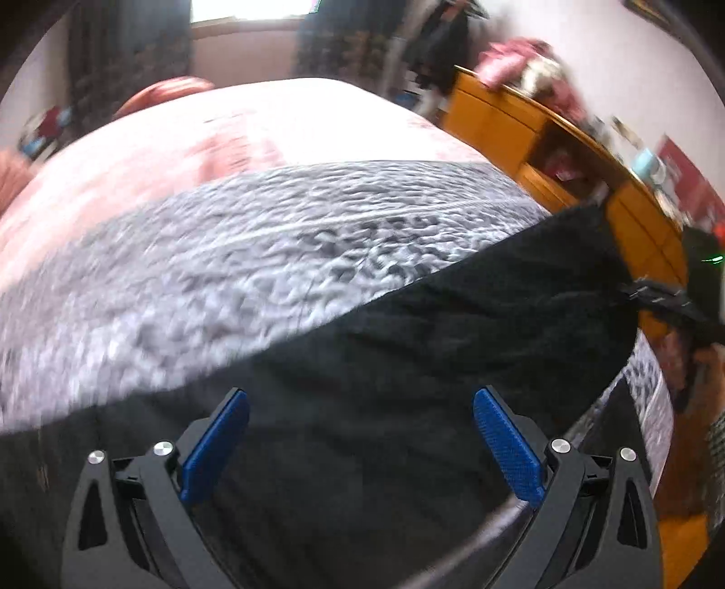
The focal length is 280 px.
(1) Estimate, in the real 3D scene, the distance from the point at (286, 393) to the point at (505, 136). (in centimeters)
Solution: 196.9
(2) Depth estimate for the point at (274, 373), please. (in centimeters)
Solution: 19.1
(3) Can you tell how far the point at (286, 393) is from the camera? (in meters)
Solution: 0.182
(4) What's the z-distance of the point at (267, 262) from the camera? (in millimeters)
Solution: 272
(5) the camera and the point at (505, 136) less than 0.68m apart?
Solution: no
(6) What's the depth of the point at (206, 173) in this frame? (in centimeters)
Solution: 38.4
